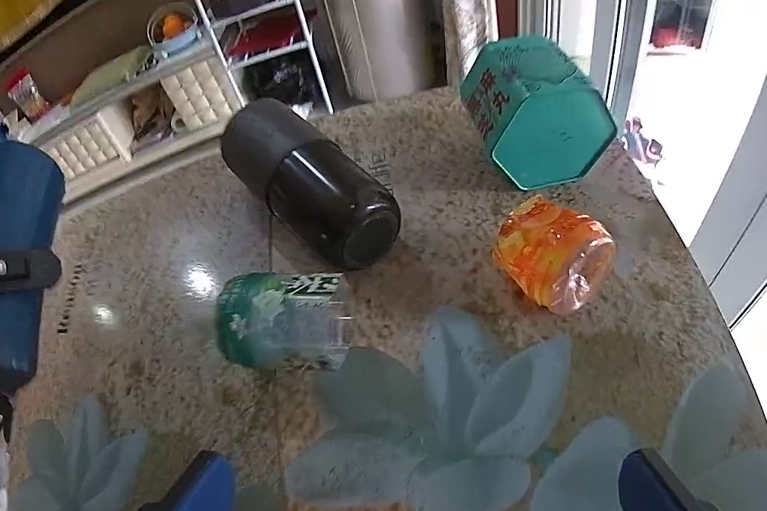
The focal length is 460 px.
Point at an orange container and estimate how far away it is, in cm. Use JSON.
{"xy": [552, 249], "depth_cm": 25.4}
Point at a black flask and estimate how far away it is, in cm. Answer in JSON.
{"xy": [310, 185], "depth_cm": 29.7}
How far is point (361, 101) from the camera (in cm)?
156.2
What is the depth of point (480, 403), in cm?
28.0
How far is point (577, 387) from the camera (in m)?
0.276
